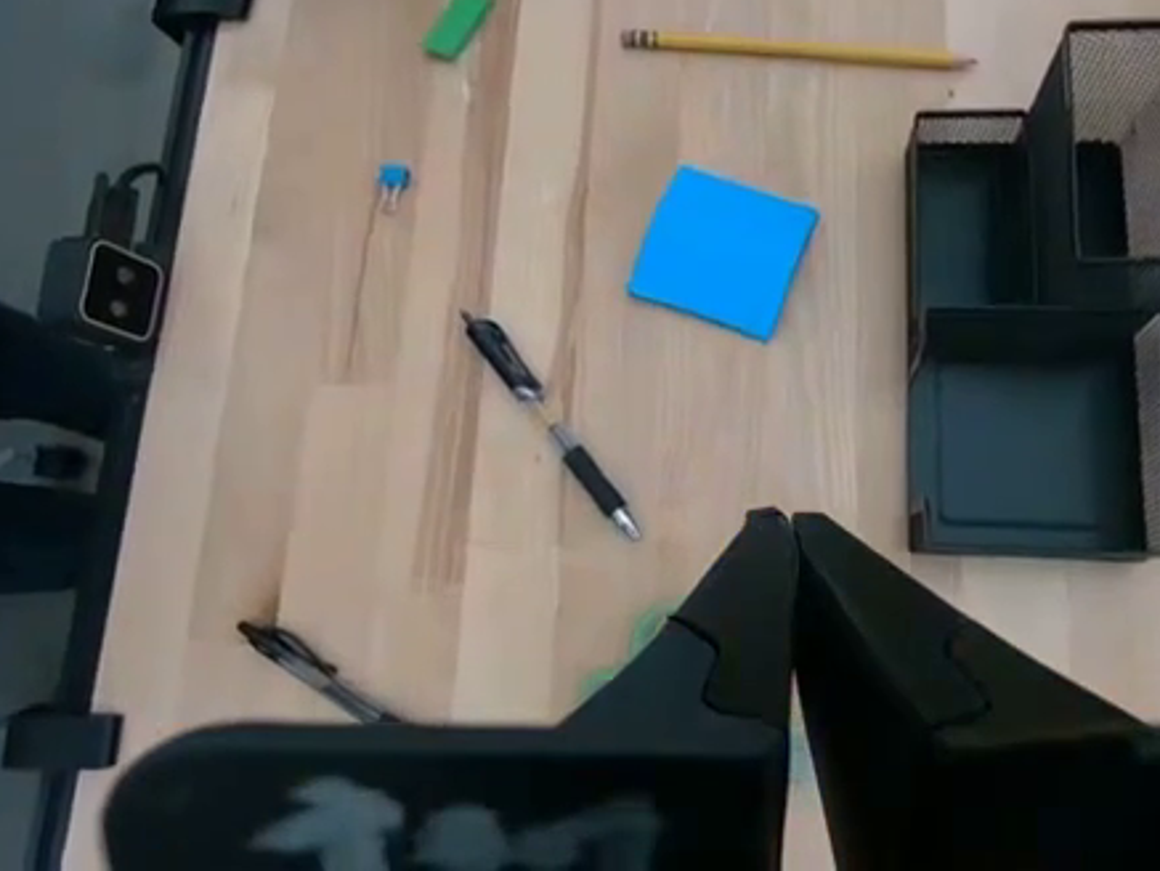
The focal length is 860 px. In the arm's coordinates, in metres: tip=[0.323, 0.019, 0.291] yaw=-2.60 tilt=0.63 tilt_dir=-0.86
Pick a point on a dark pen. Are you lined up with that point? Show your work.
Dark pen: pixel (481, 327)
Where the gripper would land if it went straight down: (806, 609)
Offset right in the picture ≈ -0.160 m
Offset up in the picture ≈ 0.138 m
Picture right, in the arm's axes = (cos(yaw), sin(yaw)) = (cos(-2.60), sin(-2.60)) = (-0.857, -0.516)
Picture up, in the arm's axes = (-sin(yaw), cos(yaw)) = (0.516, -0.857)
Move = offset right × picture right + offset up × picture up = -0.160 × (-0.857, -0.516) + 0.138 × (0.516, -0.857) = (0.208, -0.036) m
Goal = tip + move = (0.323, 0.019) + (0.208, -0.036) = (0.531, -0.017) m
Distance to move = √(0.208² + (-0.036)²) = 0.211 m
Lined up (within 0.02 m)? 0.211 ≥ 0.02, so no
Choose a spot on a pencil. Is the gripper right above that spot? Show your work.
Pencil: pixel (641, 38)
Where the gripper would land if it went straight down: (806, 609)
Offset right in the picture ≈ -0.081 m
Offset up in the picture ≈ 0.303 m
Picture right, in the arm's axes = (cos(yaw), sin(yaw)) = (cos(-2.60), sin(-2.60)) = (-0.857, -0.516)
Picture up, in the arm's axes = (-sin(yaw), cos(yaw)) = (0.516, -0.857)
Move = offset right × picture right + offset up × picture up = -0.081 × (-0.857, -0.516) + 0.303 × (0.516, -0.857) = (0.226, -0.218) m
Goal = tip + move = (0.323, 0.019) + (0.226, -0.218) = (0.549, -0.199) m
Distance to move = √(0.226² + (-0.218)²) = 0.314 m
Lined up (within 0.02 m)? 0.314 ≥ 0.02, so no
